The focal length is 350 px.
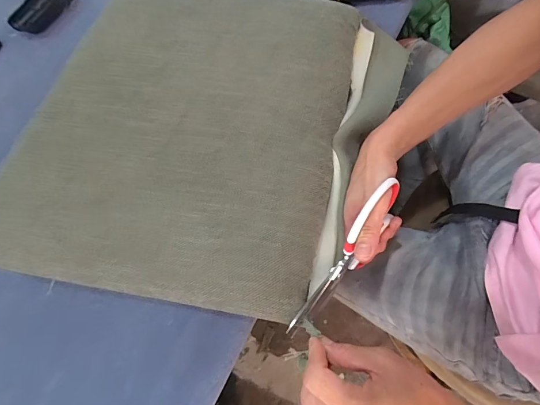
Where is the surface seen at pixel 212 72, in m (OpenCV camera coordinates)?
(-0.071, -0.168, 0.448)

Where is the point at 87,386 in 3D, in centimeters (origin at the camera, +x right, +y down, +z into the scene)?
(-18.1, 18.6, 39.7)

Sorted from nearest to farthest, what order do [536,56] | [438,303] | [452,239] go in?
[536,56] → [438,303] → [452,239]

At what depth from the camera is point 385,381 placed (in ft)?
0.94

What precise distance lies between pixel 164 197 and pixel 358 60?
0.32m

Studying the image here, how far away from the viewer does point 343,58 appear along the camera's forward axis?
45.6cm

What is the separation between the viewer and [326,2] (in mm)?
483

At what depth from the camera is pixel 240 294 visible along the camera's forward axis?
346 millimetres

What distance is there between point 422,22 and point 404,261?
23.63 inches

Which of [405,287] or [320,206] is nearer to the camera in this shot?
[320,206]

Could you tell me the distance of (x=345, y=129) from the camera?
420 mm

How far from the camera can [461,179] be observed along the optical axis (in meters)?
0.50

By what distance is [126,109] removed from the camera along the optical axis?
1.462ft

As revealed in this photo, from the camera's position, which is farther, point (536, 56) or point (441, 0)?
point (441, 0)

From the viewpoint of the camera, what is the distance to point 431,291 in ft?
1.40

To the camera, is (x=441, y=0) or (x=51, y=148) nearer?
(x=51, y=148)

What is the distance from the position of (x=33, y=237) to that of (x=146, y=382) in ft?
0.61

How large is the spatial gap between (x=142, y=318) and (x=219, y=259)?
125 millimetres

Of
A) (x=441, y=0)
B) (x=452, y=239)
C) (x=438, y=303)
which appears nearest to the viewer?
(x=438, y=303)

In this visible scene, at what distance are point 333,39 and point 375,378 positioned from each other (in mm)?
407

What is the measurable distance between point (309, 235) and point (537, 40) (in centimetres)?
32.4

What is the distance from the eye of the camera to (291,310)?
1.140 ft

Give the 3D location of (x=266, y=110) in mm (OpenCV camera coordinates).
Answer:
(-2, -112, 418)
